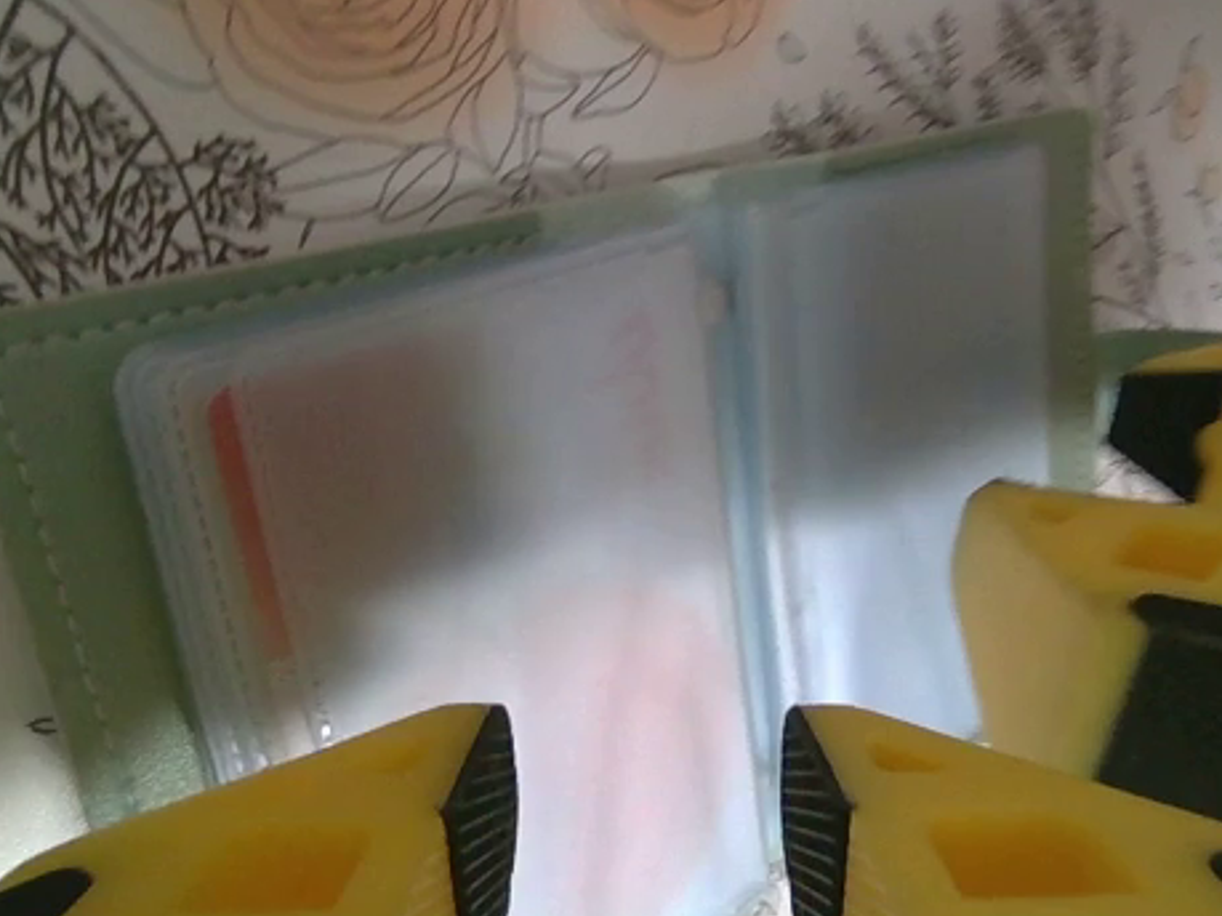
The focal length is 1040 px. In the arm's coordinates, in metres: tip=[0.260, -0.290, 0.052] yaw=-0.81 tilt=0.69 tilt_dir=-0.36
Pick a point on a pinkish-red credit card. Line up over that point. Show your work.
Pinkish-red credit card: at (595, 651)
Going straight down, the gripper lands at: (503, 650)
Gap right in the image ~ 0.012 m
Gap up in the image ~ -0.003 m
Image right, in the arm's axes = (cos(yaw), sin(yaw)) = (cos(-0.81), sin(-0.81)) = (0.689, -0.724)
Image up, in the arm's axes = (-sin(yaw), cos(yaw)) = (0.724, 0.689)
Move = gap right * image right + gap up * image up = 0.012 * (0.689, -0.724) + (-0.003) * (0.724, 0.689) = (0.006, -0.011) m
New position = tip + move = (0.260, -0.290) + (0.006, -0.011) = (0.266, -0.301) m
Distance to move = sqrt(0.006**2 + (-0.011)**2) = 0.013 m
Already lined up (within 0.02 m)? 0.013 < 0.02, so yes
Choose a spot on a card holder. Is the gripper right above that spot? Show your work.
Card holder: at (62, 504)
Going straight down, the gripper lands at: (503, 650)
Gap right in the image ~ -0.041 m
Gap up in the image ~ 0.022 m
Image right, in the arm's axes = (cos(yaw), sin(yaw)) = (cos(-0.81), sin(-0.81)) = (0.689, -0.724)
Image up, in the arm's axes = (-sin(yaw), cos(yaw)) = (0.724, 0.689)
Move = gap right * image right + gap up * image up = -0.041 * (0.689, -0.724) + 0.022 * (0.724, 0.689) = (-0.012, 0.045) m
New position = tip + move = (0.260, -0.290) + (-0.012, 0.045) = (0.248, -0.245) m
Distance to move = sqrt((-0.012)**2 + 0.045**2) = 0.047 m
Lined up (within 0.02 m)? 0.047 >= 0.02, so no
